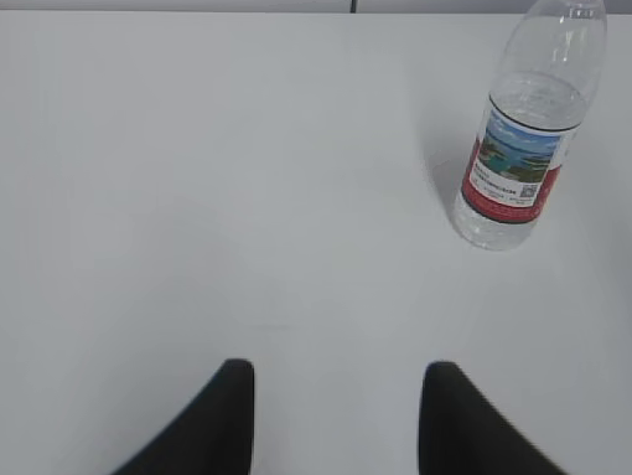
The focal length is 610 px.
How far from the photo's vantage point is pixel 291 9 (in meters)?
0.704

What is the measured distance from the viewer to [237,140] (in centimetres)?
54.0

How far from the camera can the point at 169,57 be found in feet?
2.045

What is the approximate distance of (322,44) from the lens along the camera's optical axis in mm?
653

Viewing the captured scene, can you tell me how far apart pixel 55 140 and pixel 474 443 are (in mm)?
518

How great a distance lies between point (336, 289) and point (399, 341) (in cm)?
5.9

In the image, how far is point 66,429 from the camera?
36.1 cm

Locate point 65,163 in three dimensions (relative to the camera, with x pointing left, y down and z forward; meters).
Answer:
(0.207, -0.062, 0.512)

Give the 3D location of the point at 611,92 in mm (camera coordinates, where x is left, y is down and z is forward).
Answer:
(-299, -147, 612)

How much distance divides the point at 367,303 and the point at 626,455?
0.594 ft

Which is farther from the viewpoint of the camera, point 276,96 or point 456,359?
point 276,96

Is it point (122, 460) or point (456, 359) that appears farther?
point (456, 359)

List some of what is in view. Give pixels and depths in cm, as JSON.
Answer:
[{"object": "bottle", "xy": [529, 124], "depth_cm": 37.4}]

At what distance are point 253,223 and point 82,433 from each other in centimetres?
18.9

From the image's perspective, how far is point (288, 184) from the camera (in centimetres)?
50.6

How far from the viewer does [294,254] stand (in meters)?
0.454

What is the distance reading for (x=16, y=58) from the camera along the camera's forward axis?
611 mm

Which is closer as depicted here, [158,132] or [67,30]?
[158,132]
